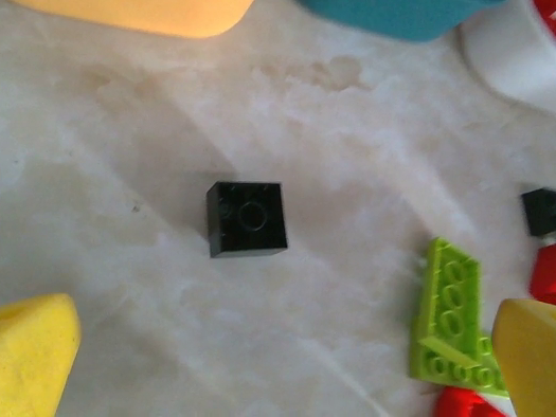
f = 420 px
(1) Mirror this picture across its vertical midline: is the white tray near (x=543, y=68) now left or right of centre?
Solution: left
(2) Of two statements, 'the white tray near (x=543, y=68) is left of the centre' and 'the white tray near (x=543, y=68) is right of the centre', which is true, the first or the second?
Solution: the second
